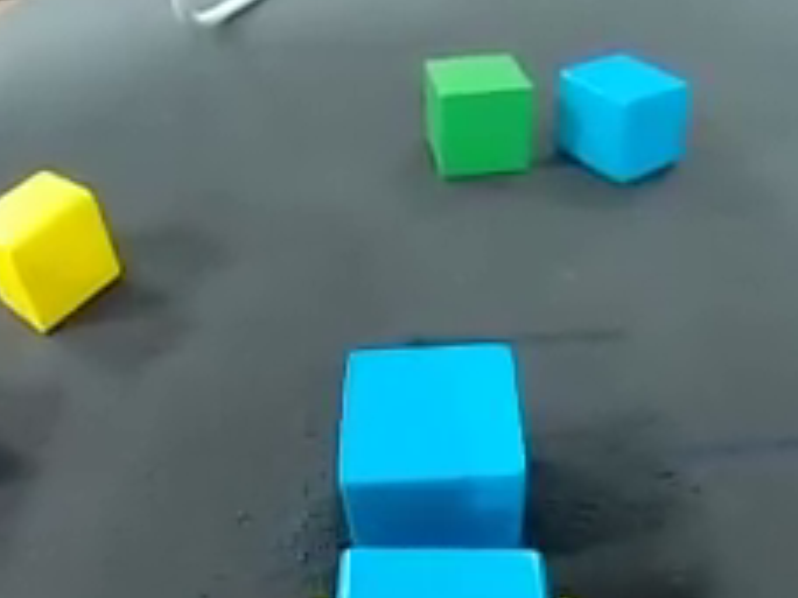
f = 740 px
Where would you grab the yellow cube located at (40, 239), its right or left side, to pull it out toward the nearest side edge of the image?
Left

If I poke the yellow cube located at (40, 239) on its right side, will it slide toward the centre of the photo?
No

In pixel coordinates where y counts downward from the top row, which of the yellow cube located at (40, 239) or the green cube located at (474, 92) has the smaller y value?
The green cube

